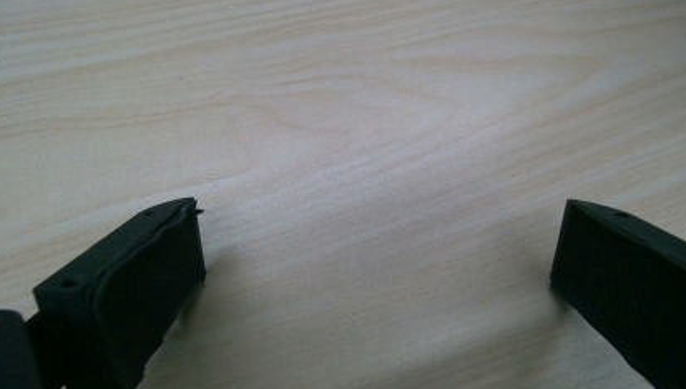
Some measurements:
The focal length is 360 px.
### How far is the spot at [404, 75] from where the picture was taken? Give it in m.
The spot at [404, 75] sits about 0.129 meters away.

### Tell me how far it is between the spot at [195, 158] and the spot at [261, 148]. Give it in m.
I'd say 0.021 meters.

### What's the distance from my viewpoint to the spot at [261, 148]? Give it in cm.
The camera is 11.6 centimeters from the spot at [261, 148].

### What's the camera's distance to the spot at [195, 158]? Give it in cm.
Roughly 11.5 centimeters.

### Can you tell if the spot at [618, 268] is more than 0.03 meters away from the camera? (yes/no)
Yes

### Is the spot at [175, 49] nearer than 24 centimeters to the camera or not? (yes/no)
Yes

